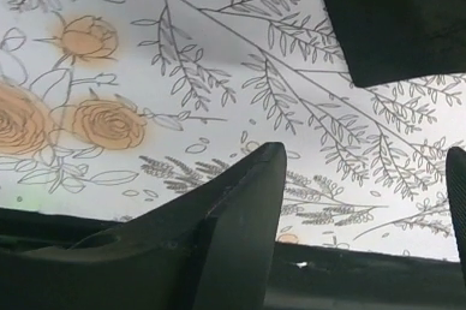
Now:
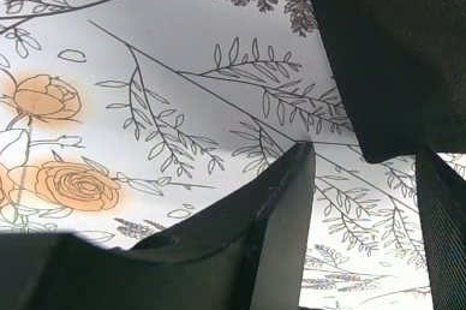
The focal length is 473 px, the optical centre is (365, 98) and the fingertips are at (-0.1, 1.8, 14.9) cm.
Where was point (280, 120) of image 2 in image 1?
[282, 51]
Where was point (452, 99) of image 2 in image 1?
[420, 19]
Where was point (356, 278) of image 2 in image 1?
[350, 210]
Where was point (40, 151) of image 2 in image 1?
[79, 90]
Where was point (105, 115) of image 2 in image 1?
[136, 53]
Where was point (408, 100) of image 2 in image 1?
[386, 27]
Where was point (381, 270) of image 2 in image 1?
[372, 201]
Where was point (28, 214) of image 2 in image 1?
[64, 155]
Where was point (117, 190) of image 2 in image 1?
[143, 127]
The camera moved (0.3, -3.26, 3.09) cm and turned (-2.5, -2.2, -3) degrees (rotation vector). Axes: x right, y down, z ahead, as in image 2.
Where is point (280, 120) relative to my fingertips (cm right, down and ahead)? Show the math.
Match in image 1: (282, 51)
Lens distortion: small
With the camera's turn undone = (282, 51) rotated by (2.5, 2.2, 3) degrees = (303, 27)
Parallax in y = 27 - 120 = -93 px
Pixels from centre = 27 - 98 = -71 px
Depth = (focal length * move down - pixels from centre * move ahead) / parallax = (473 * (-3.26) - (-71) * 3.09) / (-93) = (-1541.98 - (-219.39)) / (-93) = -1322.59 / (-93) = 14.2 cm
Right of the camera = (x - centre x) * depth / focal length = (280 - 365) * 14.2 / 473 = -2.6 cm
Down from the camera = (y - centre y) * depth / focal length = (120 - 98) * 14.2 / 473 = 0.7 cm
Offset = (right, down, depth) - fingertips = (-2.6, 0.7, 14.2) - (-0.1, 1.8, 14.9) = (-2.5, -1.1, -0.7) cm
Is that point where the fingertips would close? maybe
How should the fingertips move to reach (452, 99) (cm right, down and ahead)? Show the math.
Match in image 1: (420, 19)
Lens distortion: small
With the camera's turn undone = (420, 19) rotated by (2.5, 2.2, 3) degrees = (444, 1)
Parallax in y = 1 - 99 = -98 px
Pixels from centre = 1 - 98 = -97 px
Depth = (focal length * move down - pixels from centre * move ahead) / parallax = (473 * (-3.26) - (-97) * 3.09) / (-98) = (-1541.98 - (-299.73)) / (-98) = -1242.25 / (-98) = 12.7 cm
Right of the camera = (x - centre x) * depth / focal length = (452 - 365) * 12.7 / 473 = 2.3 cm
Down from the camera = (y - centre y) * depth / focal length = (99 - 98) * 12.7 / 473 = 0.0 cm
Offset = (right, down, depth) - fingertips = (2.3, 0.0, 12.7) - (-0.1, 1.8, 14.9) = (2.4, -1.8, -2.2) cm
Is that point where the fingertips would close? no
